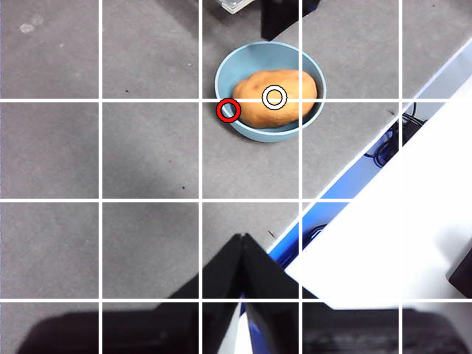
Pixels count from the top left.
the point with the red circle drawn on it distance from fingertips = 0.28 m
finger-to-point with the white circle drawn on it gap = 0.26 m
